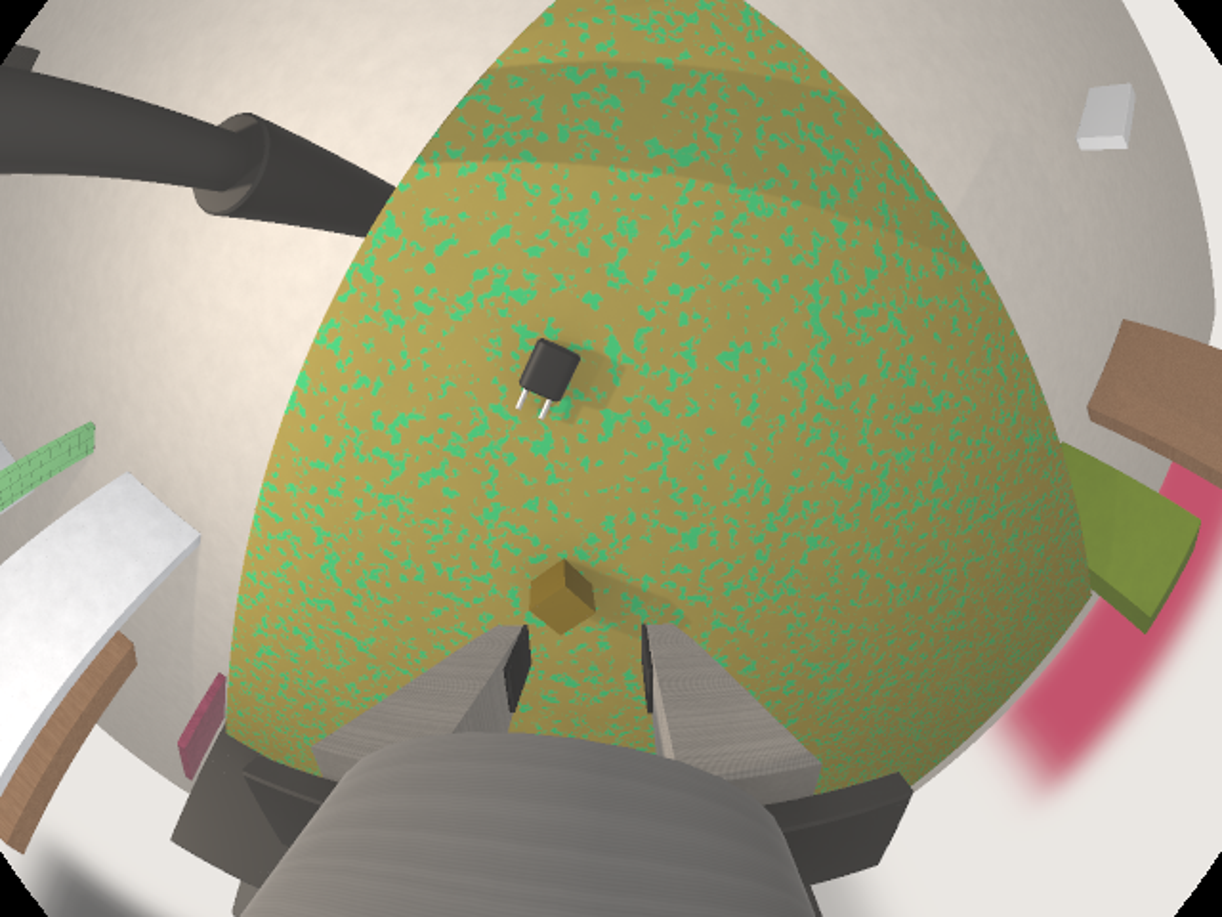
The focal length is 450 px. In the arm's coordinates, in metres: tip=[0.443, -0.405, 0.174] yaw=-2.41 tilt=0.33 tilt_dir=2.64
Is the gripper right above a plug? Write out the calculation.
Plug: pixel (548, 373)
Where the gripper would land: (565, 410)
Error right in the image ≈ -0.010 m
Error up in the image ≈ 0.033 m
Image right, in the arm's axes = (cos(yaw), sin(yaw)) = (cos(-2.41), sin(-2.41)) = (-0.744, -0.668)
Image up, in the arm's axes = (-sin(yaw), cos(yaw)) = (0.668, -0.744)
Move = error right * image right + error up * image up = -0.010 * (-0.744, -0.668) + 0.033 * (0.668, -0.744) = (0.029, -0.018) m
Goal = tip + move = (0.443, -0.405) + (0.029, -0.018) = (0.472, -0.423) m
Distance to move = sqrt(0.029^2 + (-0.018)^2) = 0.034 m
Lined up (within 0.02 m)? 0.034 >= 0.02, so no
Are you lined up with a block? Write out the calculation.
Block: pixel (562, 597)
Where the gripper would land: (565, 410)
Error right in the image ≈ -0.015 m
Error up in the image ≈ -0.147 m
Image right, in the arm's axes = (cos(yaw), sin(yaw)) = (cos(-2.41), sin(-2.41)) = (-0.744, -0.668)
Image up, in the arm's axes = (-sin(yaw), cos(yaw)) = (0.668, -0.744)
Move = error right * image right + error up * image up = -0.015 * (-0.744, -0.668) + (-0.147) * (0.668, -0.744) = (-0.087, 0.119) m
Goal = tip + move = (0.443, -0.405) + (-0.087, 0.119) = (0.356, -0.286) m
Distance to move = sqrt((-0.087)^2 + 0.119^2) = 0.147 m
Lined up (within 0.02 m)? 0.147 >= 0.02, so no
